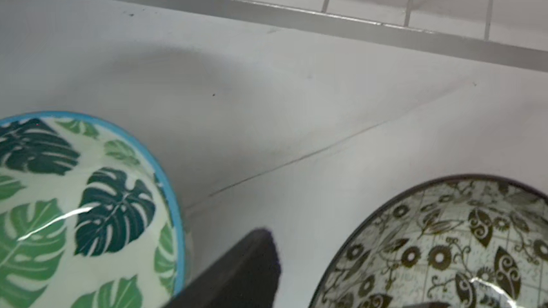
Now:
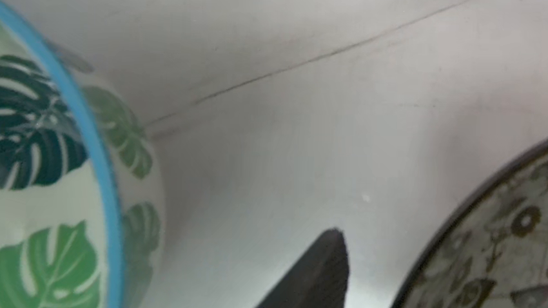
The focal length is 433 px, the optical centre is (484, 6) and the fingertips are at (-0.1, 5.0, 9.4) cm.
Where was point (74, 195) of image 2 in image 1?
[131, 258]
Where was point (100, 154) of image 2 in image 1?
[153, 229]
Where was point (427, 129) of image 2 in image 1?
[358, 205]
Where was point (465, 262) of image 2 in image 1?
[368, 277]
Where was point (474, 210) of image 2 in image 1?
[361, 232]
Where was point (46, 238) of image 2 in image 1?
[110, 287]
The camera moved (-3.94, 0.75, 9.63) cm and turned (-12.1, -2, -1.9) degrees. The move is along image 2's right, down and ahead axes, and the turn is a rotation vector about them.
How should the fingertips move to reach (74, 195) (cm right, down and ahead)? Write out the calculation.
Match in image 1: (131, 258)
Lens distortion: small
Without the rotation = (131, 258) rotated by (12.1, 2, 1.9) degrees = (179, 133)
Parallax in x = 179 − 74 = 105 px
Pixels from centre = 179 − 484 = -305 px
Depth = (focal length × move right − pixels from centre × move ahead) ÷ parallax = (433 × (-3.94) − (-305) × 9.63) ÷ 105 = (-1706.02 − (-2937.15)) ÷ 105 = 1231.13 ÷ 105 = 11.7 cm
Right of the camera ≈ -11.1 cm
Down from the camera ≈ 4.8 cm
From the fingertips = (right, down, depth) − fingertips = (-11.1, 4.8, 11.7) − (-0.1, 5.0, 9.4) = (-11.0, -0.2, 2.3) cm
If I closed now, would that point be between the fingertips? no
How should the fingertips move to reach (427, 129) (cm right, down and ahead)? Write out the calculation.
Match in image 1: (358, 205)
Lens distortion: small
Without the rotation = (358, 205) rotated by (12.1, 2, 1.9) degrees = (378, 98)
Parallax in x = 378 − 427 = -49 px
Pixels from centre = 378 − 484 = -106 px
Depth = (focal length × move right − pixels from centre × move ahead) ÷ parallax = (433 × (-3.94) − (-106) × 9.63) ÷ (-49) = (-1706.02 − (-1020.78)) ÷ (-49) = -685.24 ÷ (-49) = 14.0 cm
Right of the camera ≈ -1.8 cm
Down from the camera ≈ 3.7 cm
From the fingertips = (right, down, depth) − fingertips = (-1.8, 3.7, 14.0) − (-0.1, 5.0, 9.4) = (-1.7, -1.3, 4.6) cm
If I closed now, would that point be between the fingertips? no
